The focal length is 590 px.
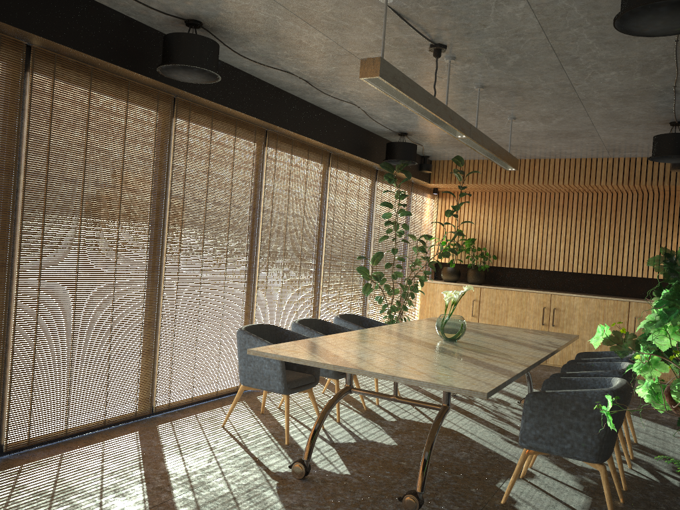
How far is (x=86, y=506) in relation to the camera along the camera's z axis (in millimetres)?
3691

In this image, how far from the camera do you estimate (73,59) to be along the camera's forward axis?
4646mm

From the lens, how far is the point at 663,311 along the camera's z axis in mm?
1721

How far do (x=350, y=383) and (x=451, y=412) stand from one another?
7.41 ft

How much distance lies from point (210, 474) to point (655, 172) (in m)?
7.94

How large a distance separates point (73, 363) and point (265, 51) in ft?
10.5

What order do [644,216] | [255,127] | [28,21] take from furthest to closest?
[644,216], [255,127], [28,21]

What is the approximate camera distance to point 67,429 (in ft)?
15.8

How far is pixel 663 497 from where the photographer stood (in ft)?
14.9

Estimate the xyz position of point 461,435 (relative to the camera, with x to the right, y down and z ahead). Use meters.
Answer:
(1.19, 1.76, 5.74)

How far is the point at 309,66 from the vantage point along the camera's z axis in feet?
19.0

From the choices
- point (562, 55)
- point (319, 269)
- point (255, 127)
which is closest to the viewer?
point (562, 55)

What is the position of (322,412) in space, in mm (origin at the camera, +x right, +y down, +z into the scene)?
(-135, 1205, 4520)

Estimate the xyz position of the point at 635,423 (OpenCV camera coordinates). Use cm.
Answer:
(336, 191, 670)

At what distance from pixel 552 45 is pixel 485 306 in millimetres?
6597

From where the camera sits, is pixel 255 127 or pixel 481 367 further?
pixel 255 127

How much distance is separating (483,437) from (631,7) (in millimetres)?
4086

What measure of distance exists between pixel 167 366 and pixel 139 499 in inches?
79.8

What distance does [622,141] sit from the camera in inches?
317

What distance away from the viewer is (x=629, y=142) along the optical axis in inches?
319

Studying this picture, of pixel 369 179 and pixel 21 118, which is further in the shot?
pixel 369 179

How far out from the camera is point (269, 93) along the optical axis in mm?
6488
